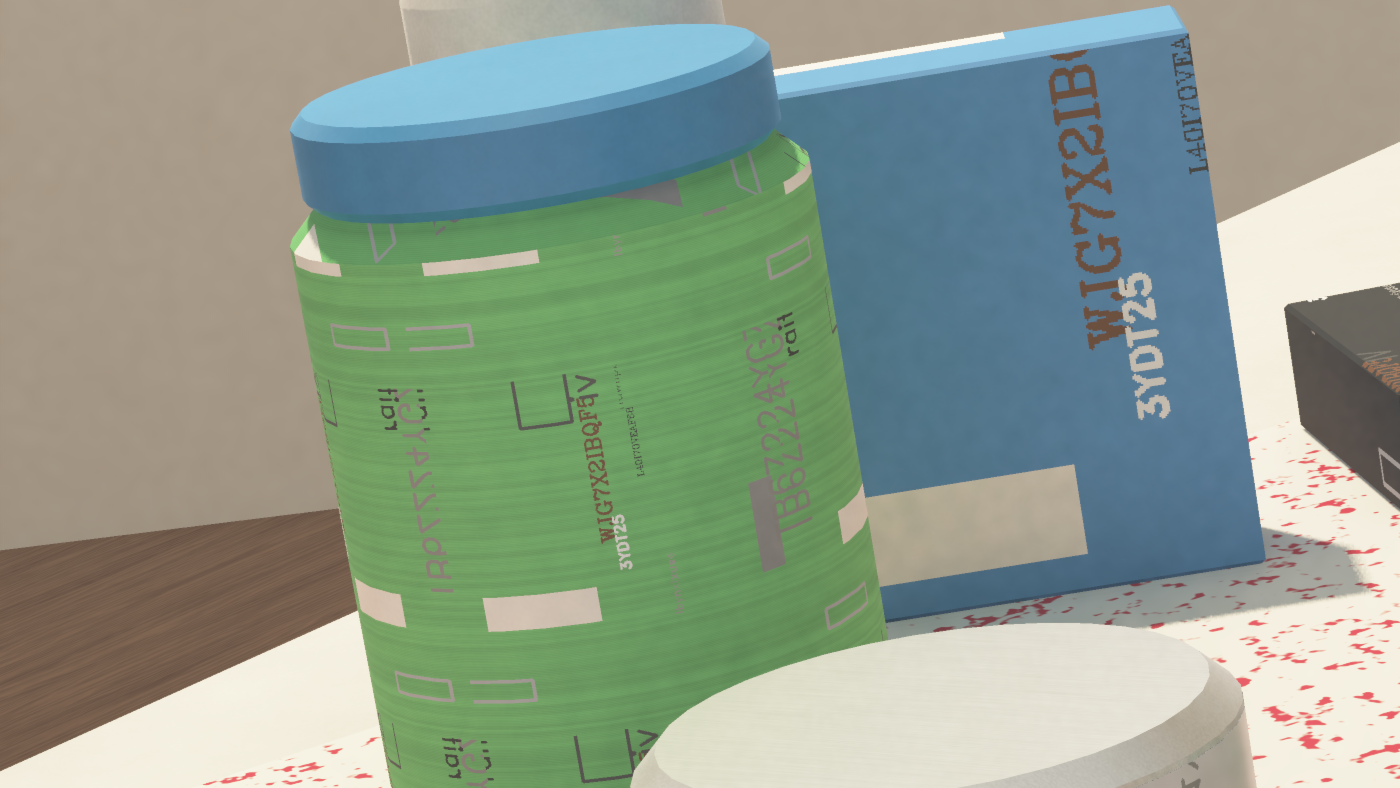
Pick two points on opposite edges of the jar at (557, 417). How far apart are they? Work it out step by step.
Real size ≈ 8.1 cm
Opposite edges: (330, 460), (842, 364)
Apparent size = √((842 − 330)² + (460 − 364)²) = 521 px
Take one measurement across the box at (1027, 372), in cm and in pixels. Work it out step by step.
Real size ≈ 9.7 cm
Opposite edges: (975, 37), (1063, 594)
Apparent size = √((1063 − 975)² + (594 − 37)²) = 564 px
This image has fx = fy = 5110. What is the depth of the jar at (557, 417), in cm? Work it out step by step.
Distance = focal length × real size / apparent size = 5110 × 8.1 / 521 = 79.4 cm
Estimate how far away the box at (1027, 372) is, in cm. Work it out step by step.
Distance = focal length × real size / apparent size = 5110 × 9.7 / 564 = 87.9 cm
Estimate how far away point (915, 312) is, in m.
0.867
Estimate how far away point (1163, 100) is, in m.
0.859
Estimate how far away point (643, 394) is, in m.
0.762
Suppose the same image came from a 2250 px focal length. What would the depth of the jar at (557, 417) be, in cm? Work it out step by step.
Distance = focal length × real size / apparent size = 2250 × 8.1 / 521 = 35.0 cm
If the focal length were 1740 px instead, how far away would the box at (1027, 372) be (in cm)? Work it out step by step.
Distance = focal length × real size / apparent size = 1740 × 9.7 / 564 = 29.9 cm
